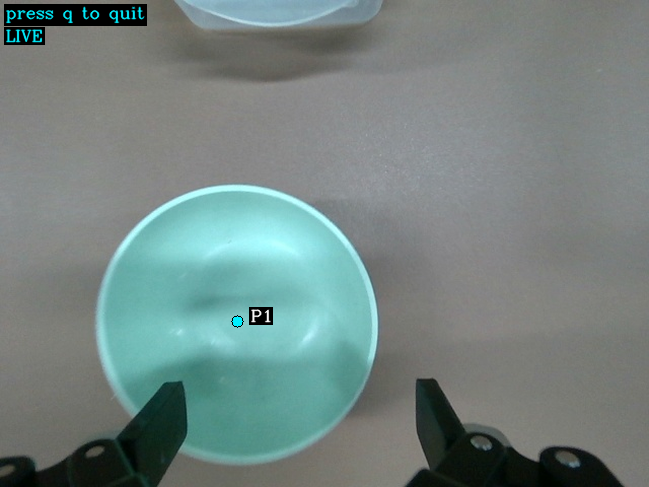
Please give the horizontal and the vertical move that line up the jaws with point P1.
1.6 in to the left and 0.3 in up.
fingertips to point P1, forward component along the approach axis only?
2.6 in.
